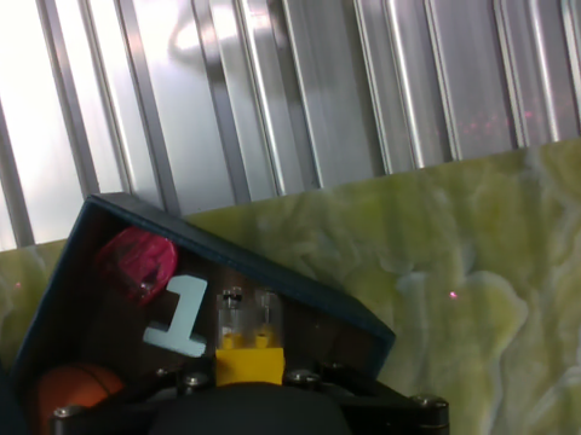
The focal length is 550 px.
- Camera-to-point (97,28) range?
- 28.6cm
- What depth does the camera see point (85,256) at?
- 25.5cm
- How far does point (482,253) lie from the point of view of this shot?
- 31.7cm
